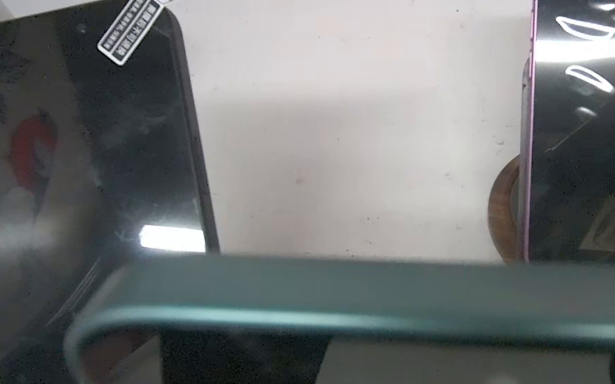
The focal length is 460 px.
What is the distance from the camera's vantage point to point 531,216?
0.17 metres

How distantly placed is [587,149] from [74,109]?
0.18m

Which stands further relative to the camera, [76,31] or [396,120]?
[396,120]

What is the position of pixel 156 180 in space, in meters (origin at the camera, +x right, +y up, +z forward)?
(-0.044, 0.003, 0.166)

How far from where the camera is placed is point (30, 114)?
17.9 centimetres

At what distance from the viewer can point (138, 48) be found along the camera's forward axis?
171 millimetres

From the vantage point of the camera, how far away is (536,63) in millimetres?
166

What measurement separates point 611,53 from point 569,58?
16 millimetres

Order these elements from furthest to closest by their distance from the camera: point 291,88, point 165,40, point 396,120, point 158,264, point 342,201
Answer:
point 291,88
point 396,120
point 342,201
point 165,40
point 158,264

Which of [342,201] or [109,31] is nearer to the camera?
[109,31]

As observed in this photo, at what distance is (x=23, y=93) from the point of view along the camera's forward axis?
0.18 m

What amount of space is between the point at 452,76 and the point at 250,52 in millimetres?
162

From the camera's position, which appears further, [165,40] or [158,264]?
[165,40]

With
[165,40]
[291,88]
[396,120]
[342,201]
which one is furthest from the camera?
[291,88]

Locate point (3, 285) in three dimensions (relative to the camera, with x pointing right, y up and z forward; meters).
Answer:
(-0.089, -0.027, 0.178)

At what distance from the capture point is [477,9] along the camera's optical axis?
1.139ft

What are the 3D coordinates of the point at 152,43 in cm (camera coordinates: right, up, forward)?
(-4.5, 4.4, 17.0)

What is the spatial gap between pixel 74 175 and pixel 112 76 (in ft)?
0.10

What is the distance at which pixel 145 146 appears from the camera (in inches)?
6.63

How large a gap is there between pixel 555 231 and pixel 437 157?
0.11 m

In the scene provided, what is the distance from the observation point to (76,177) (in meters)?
0.17

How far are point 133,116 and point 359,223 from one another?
13.0 centimetres

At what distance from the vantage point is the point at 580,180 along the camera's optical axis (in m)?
0.17
